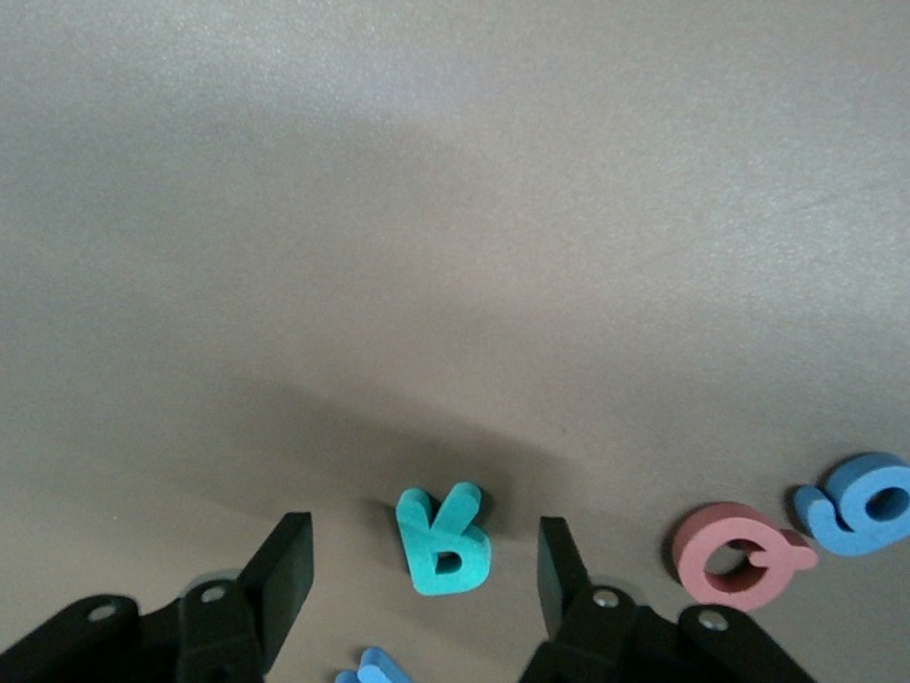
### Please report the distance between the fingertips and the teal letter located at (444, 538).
About 0.8 cm.

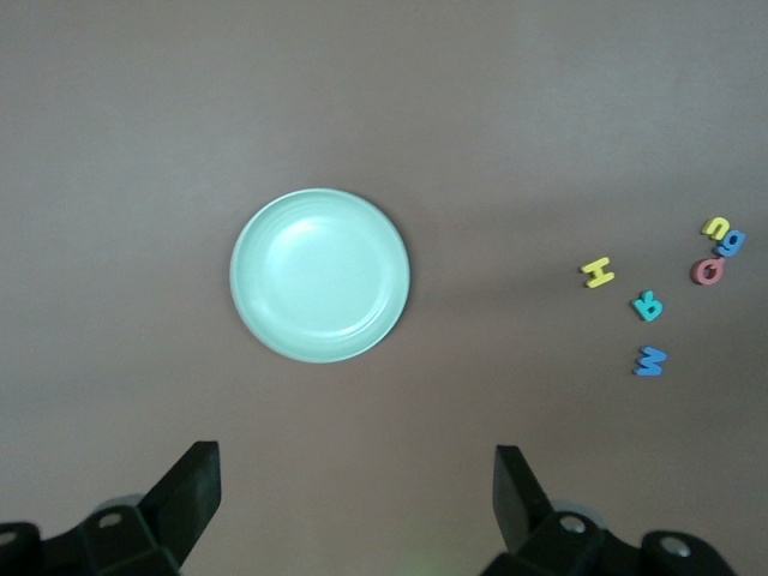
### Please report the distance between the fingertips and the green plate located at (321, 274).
About 39.8 cm.

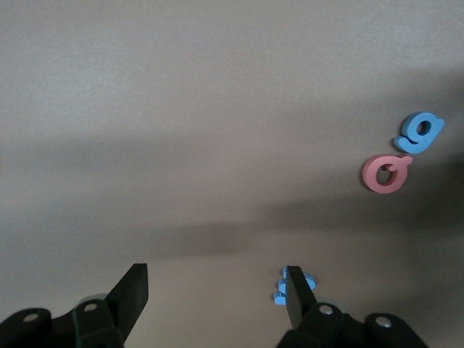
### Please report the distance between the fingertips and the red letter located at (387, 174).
About 16.9 cm.

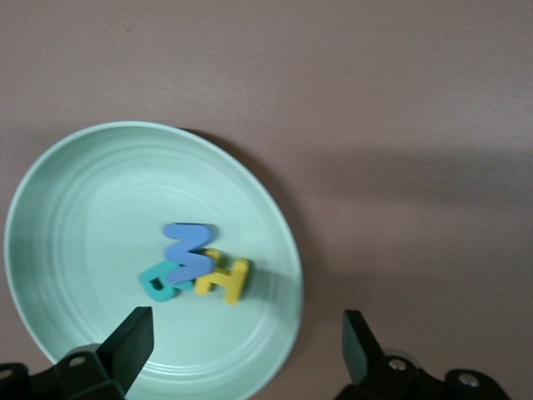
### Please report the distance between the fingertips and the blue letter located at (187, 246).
About 6.8 cm.

